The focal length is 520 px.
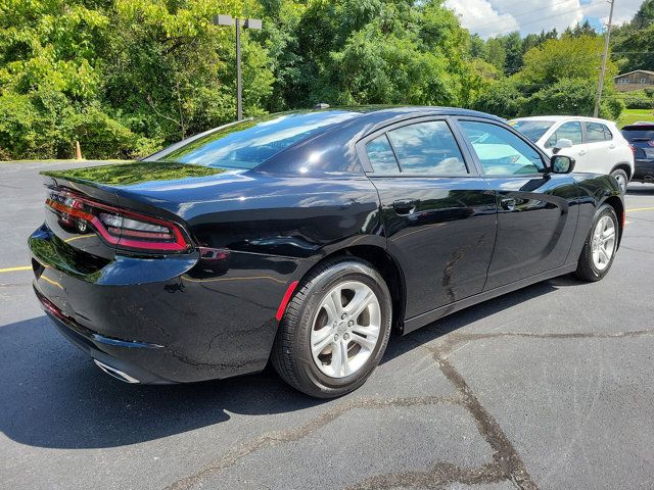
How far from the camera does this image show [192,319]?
220 centimetres

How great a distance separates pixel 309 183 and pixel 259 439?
1236mm

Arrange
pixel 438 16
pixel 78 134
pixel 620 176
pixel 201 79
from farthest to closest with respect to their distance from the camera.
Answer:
1. pixel 438 16
2. pixel 201 79
3. pixel 78 134
4. pixel 620 176

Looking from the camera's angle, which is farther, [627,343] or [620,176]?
[620,176]

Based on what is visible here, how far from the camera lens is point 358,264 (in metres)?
2.68

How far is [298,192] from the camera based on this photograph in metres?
2.47

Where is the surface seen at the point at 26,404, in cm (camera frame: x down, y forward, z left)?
(81, 263, 153)

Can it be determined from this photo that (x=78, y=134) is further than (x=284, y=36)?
No

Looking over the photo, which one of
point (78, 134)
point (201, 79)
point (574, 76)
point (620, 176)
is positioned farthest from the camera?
point (574, 76)

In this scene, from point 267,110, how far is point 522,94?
1374 inches

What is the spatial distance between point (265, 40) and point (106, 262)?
28600 millimetres

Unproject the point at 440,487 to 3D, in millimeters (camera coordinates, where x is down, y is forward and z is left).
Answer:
(973, 2072, -457)

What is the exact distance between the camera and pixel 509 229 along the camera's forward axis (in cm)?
350

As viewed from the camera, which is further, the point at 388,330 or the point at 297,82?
the point at 297,82

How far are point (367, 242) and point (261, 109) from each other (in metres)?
24.8

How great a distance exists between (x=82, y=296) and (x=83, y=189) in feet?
1.64

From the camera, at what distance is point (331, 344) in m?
2.69

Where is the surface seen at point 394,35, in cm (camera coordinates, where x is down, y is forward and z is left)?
(-1173, 2886, -380)

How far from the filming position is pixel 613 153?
1005 cm

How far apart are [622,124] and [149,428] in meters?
58.6

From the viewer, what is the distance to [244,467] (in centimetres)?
218

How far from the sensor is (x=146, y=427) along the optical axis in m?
2.46

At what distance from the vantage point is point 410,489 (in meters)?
2.05
